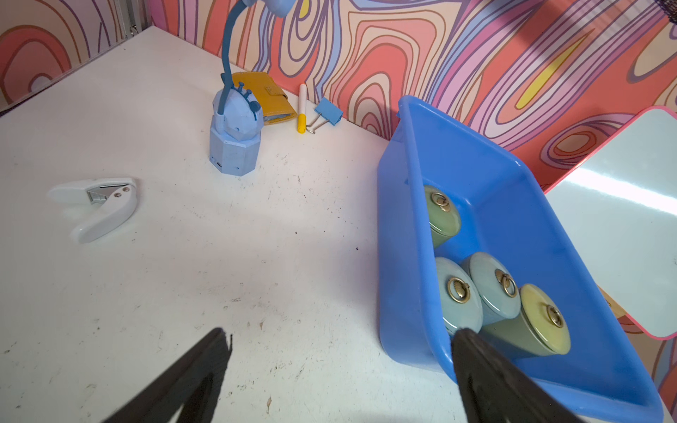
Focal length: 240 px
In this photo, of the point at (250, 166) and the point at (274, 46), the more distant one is the point at (274, 46).
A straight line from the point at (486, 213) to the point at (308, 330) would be 44.1 cm long.
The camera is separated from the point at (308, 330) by 25.9 cm.
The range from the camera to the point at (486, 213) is 50.5 cm.
